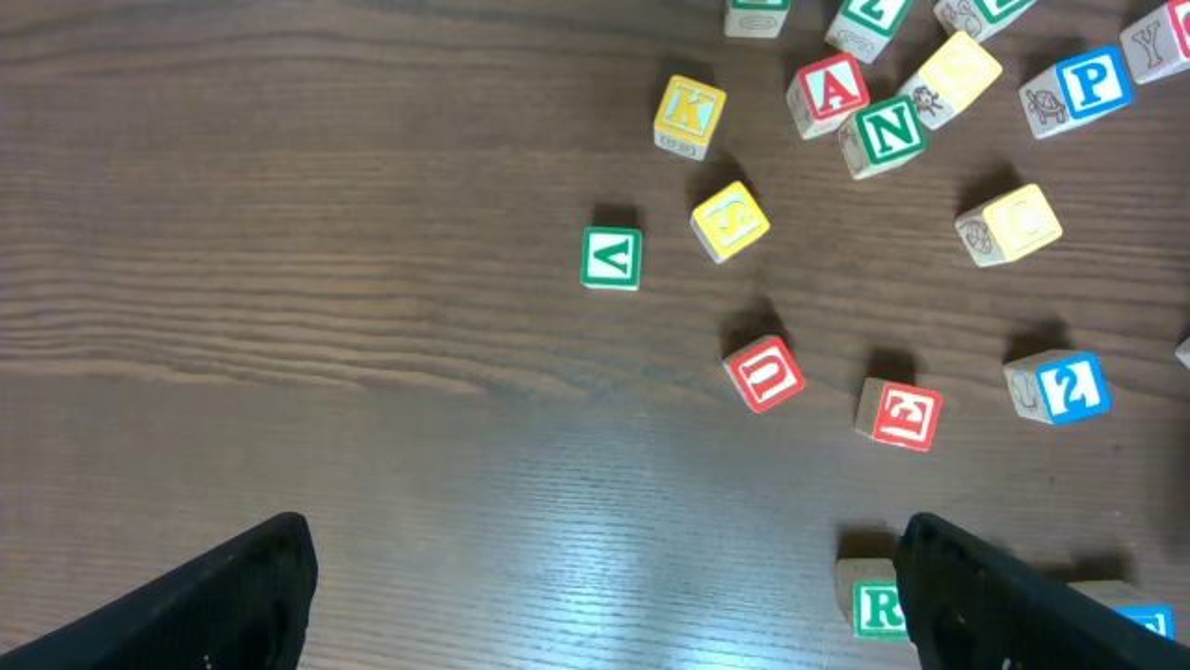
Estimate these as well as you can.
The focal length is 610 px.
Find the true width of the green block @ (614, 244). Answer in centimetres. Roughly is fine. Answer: About 3 centimetres
